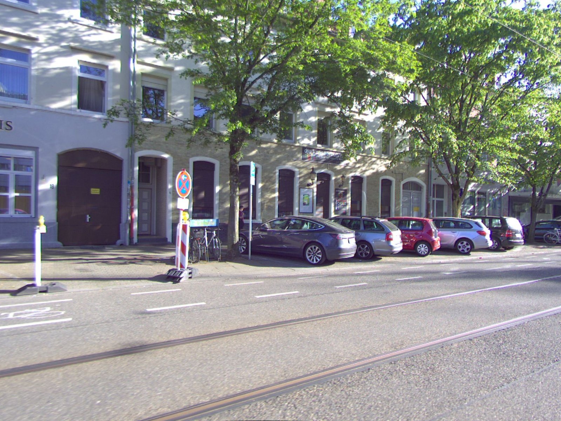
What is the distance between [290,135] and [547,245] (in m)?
15.0

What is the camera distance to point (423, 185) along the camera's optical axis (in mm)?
23667

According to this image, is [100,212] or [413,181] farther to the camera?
[413,181]

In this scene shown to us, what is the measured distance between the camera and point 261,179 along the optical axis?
16686 millimetres

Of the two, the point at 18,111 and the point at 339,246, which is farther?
the point at 18,111

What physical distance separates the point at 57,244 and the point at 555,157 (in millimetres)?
25371

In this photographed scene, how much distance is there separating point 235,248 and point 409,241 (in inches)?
292

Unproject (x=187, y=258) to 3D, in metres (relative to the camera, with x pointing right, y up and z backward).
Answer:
(-2.60, -1.30, -9.54)

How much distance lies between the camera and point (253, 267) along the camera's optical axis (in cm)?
905

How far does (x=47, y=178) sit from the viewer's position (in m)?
11.9

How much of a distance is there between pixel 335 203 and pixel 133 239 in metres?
10.8

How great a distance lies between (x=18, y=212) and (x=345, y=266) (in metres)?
11.0

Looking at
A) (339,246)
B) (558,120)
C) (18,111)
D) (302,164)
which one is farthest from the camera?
(558,120)

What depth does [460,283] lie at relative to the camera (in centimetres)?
744

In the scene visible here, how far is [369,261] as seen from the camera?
1124 centimetres

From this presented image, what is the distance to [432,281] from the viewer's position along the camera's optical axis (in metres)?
7.57

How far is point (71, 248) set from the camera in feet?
34.9

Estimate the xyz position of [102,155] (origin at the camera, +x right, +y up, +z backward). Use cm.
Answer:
(-679, 200, -1294)

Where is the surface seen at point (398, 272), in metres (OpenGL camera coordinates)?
(2.89, -1.47, -8.60)

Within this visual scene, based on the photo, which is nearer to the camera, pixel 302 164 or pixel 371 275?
pixel 371 275

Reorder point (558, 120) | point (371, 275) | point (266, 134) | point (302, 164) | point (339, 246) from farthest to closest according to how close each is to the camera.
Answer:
point (558, 120)
point (302, 164)
point (266, 134)
point (339, 246)
point (371, 275)

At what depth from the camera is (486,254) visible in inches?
565

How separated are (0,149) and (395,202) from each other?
65.3 ft
